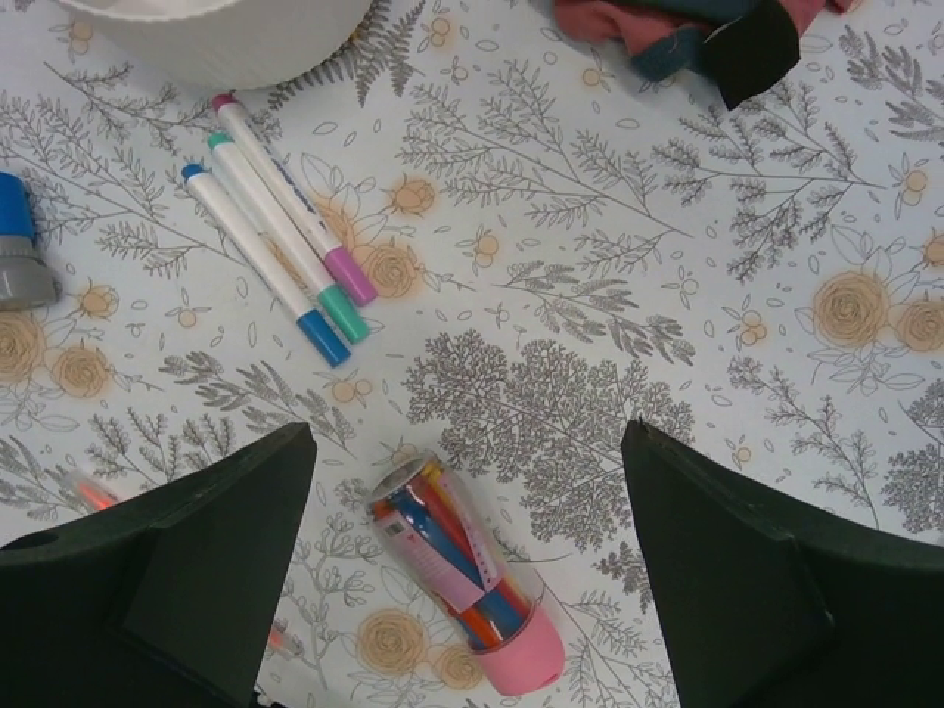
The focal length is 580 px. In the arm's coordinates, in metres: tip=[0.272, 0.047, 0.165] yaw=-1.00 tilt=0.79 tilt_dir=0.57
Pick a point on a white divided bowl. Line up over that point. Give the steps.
White divided bowl: at (224, 44)
Spot straight below the gripper: (470, 374)
Error right in the image ≈ -0.092 m
Error up in the image ≈ 0.132 m
Image right, in the arm's axes = (cos(yaw), sin(yaw)) = (cos(-1.00), sin(-1.00)) = (0.540, -0.841)
Image up, in the arm's axes = (-sin(yaw), cos(yaw)) = (0.841, 0.540)
Move = error right × image right + error up × image up = -0.092 × (0.540, -0.841) + 0.132 × (0.841, 0.540) = (0.061, 0.149) m
Goal = tip + move = (0.272, 0.047) + (0.061, 0.149) = (0.333, 0.196) m
Distance to move = √(0.061² + 0.149²) = 0.161 m
Lined up before moving (within 0.02 m)? 0.161 ≥ 0.02, so no
